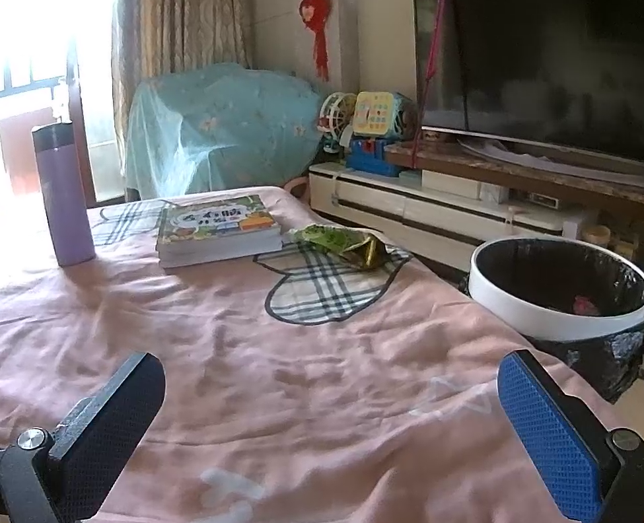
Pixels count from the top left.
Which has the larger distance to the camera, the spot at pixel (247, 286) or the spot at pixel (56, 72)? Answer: the spot at pixel (56, 72)
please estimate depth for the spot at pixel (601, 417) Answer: about 21.1 cm
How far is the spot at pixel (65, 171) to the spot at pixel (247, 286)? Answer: about 30.5 cm
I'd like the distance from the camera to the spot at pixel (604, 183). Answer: about 94.6 cm
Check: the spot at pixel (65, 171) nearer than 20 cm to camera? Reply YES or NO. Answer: NO
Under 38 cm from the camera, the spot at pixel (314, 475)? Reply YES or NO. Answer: YES
